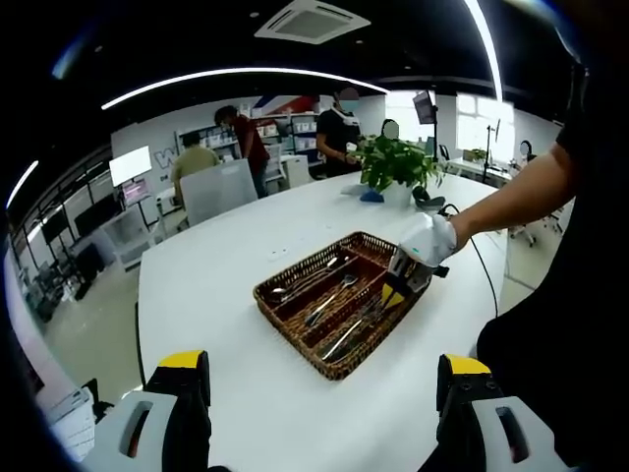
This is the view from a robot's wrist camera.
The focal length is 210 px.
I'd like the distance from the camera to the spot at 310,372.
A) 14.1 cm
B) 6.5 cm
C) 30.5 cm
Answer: C) 30.5 cm
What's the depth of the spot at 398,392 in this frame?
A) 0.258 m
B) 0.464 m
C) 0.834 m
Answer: A) 0.258 m
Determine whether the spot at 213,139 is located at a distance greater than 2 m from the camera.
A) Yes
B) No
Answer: A) Yes
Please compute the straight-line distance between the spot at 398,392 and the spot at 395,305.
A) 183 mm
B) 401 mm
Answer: A) 183 mm
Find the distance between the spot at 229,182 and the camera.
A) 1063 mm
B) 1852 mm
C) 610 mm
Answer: A) 1063 mm
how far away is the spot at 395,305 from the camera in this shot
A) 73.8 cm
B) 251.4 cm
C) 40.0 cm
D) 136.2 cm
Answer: C) 40.0 cm
